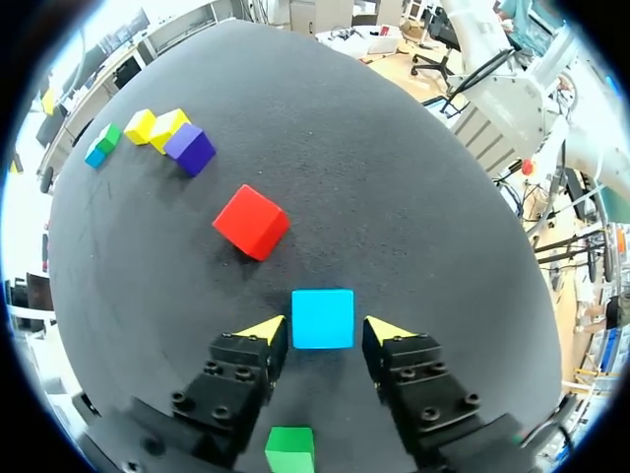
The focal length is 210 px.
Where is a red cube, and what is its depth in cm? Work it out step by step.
Pixel: (251, 222)
Endpoints: (235, 246), (270, 200)
Size in the image = √((270 − 235)² + (246 − 200)²) = 58 px
Actual size ≈ 3.1 cm
Depth = focal length × actual size / size in the image = 210 × 3.1 / 58 = 11.2 cm
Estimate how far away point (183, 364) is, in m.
0.11
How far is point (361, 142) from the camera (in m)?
0.15
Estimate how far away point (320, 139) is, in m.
0.15
